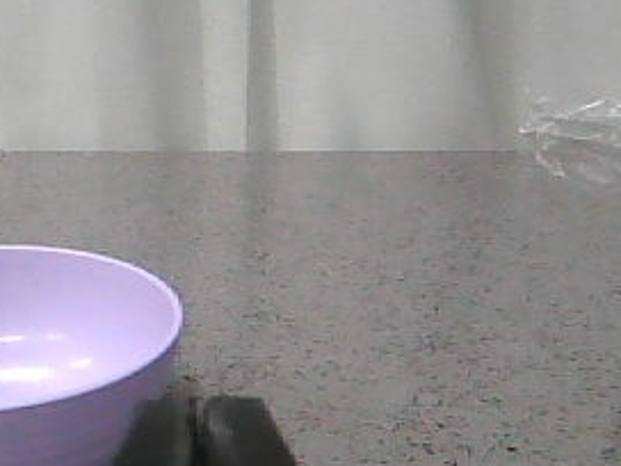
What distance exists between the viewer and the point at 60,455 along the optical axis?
0.326 m

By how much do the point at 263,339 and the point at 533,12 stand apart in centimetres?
42.7

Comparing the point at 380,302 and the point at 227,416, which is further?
the point at 380,302

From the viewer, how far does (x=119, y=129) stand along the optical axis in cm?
80.1

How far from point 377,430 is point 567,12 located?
490 millimetres

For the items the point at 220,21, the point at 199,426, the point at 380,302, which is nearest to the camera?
the point at 199,426

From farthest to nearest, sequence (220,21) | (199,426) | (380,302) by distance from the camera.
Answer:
(220,21) > (380,302) > (199,426)

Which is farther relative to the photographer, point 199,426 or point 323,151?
point 323,151

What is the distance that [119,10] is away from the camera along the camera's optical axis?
0.777 meters

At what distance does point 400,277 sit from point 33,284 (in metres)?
0.222

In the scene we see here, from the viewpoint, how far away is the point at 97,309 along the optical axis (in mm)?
413

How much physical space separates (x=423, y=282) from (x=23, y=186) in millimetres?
277

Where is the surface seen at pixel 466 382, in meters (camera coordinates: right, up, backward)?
(0.063, -0.061, -0.472)

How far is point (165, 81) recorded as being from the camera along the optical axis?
0.798 meters

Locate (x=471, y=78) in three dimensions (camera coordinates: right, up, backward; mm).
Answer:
(115, 111, -826)

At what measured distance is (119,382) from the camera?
1.077 ft

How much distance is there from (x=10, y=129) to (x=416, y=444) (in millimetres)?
475

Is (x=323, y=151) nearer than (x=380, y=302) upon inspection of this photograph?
No

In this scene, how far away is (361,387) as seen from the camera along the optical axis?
1.516ft

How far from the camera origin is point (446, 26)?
0.806m

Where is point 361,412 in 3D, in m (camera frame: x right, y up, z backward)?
(0.019, -0.069, -0.443)

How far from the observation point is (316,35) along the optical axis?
808 mm

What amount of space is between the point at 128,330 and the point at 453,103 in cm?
47.5
